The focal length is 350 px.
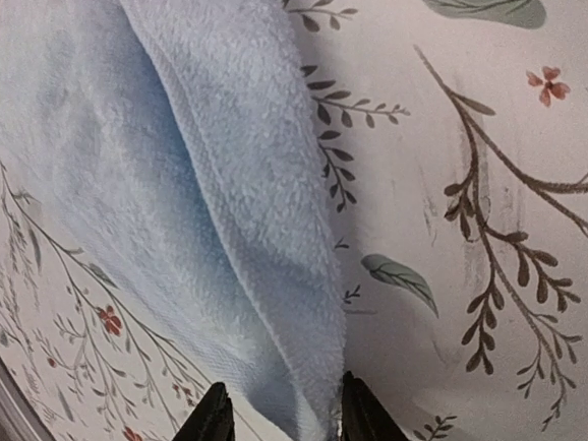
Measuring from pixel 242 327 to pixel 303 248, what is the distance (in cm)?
3.3

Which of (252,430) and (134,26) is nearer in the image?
(134,26)

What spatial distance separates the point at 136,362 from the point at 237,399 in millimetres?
51

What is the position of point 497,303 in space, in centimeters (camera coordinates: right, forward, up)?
(5.3, 7.7, -2.1)

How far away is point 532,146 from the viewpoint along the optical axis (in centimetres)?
7.0

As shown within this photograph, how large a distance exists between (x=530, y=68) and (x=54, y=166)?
19.0 centimetres

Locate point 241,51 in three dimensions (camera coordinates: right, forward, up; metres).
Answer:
(-0.013, 0.081, 0.043)

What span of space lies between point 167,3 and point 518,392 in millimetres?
151

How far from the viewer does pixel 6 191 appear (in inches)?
6.57

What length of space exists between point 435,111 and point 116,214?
0.382ft

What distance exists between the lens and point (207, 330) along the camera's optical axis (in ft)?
0.356

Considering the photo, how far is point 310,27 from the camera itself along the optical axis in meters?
0.087

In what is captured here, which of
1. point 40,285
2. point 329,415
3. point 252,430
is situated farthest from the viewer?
point 40,285

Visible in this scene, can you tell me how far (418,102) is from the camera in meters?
0.079

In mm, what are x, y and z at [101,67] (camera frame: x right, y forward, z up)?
(-65, 97, 52)

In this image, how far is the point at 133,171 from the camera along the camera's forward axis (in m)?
0.097

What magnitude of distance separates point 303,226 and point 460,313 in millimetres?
47

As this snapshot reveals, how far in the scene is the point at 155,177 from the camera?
93 millimetres

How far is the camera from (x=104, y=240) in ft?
0.421

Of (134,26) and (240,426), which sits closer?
(134,26)

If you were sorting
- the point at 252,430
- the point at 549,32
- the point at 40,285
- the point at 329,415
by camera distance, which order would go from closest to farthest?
1. the point at 549,32
2. the point at 329,415
3. the point at 252,430
4. the point at 40,285

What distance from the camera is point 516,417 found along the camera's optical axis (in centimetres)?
7.7

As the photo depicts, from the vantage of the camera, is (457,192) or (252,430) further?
(252,430)
